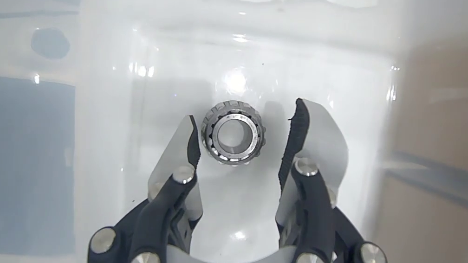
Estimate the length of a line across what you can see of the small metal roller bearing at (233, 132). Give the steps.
Actual size ≈ 3.6 cm
Opposite edges: (233, 100), (233, 165)
Size in the image = 165 - 100 = 65 px
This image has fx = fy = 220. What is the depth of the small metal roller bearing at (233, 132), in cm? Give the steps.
Depth = focal length × actual size / size in the image = 220 × 3.6 / 65 = 12.2 cm
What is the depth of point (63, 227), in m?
0.135
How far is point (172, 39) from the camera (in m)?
0.129
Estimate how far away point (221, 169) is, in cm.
14.0
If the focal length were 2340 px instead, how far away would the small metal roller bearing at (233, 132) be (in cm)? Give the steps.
Depth = focal length × actual size / size in the image = 2340 × 3.6 / 65 = 129.6 cm
